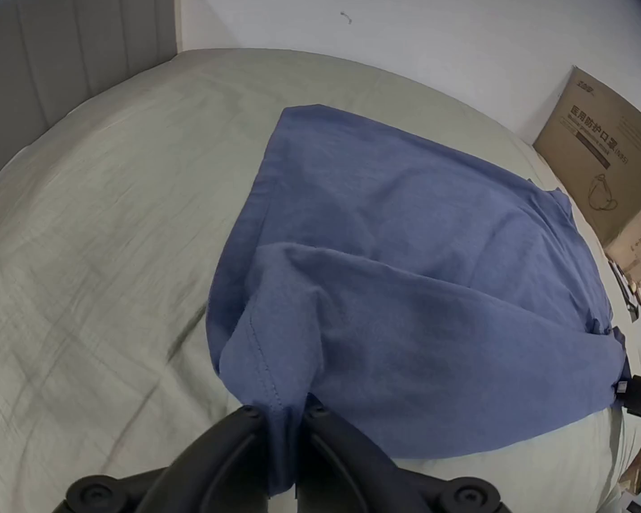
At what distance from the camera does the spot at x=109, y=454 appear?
From the viewpoint of this photo, the spot at x=109, y=454 is 2.8 inches away.
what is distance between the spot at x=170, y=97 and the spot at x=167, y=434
A string stretched from the spot at x=170, y=97 to the spot at x=167, y=434 would measure 18.3 inches.
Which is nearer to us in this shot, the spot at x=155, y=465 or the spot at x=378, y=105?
Of the spot at x=155, y=465 and the spot at x=378, y=105, the camera is closer to the spot at x=155, y=465.
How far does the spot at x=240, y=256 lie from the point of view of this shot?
From the viewpoint of this photo, the spot at x=240, y=256 is 6.4 inches away.
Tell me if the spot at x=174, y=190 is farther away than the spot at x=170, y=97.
No
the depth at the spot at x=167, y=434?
The photo places the spot at x=167, y=434 at a depth of 3.5 inches.
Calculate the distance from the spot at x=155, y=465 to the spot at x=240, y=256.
The distance from the spot at x=155, y=465 to the spot at x=240, y=256 is 5.4 inches.
